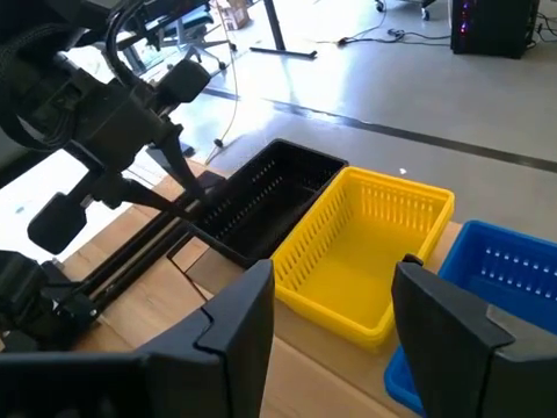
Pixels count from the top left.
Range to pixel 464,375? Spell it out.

Seven centimetres

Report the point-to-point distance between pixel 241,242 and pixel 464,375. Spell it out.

Forty-two centimetres

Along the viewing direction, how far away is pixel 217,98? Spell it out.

Three hundred thirteen centimetres

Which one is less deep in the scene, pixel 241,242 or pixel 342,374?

Pixel 342,374

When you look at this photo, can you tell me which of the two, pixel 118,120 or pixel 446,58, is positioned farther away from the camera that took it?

Pixel 446,58

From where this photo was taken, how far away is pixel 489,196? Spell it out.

One hundred sixty-six centimetres

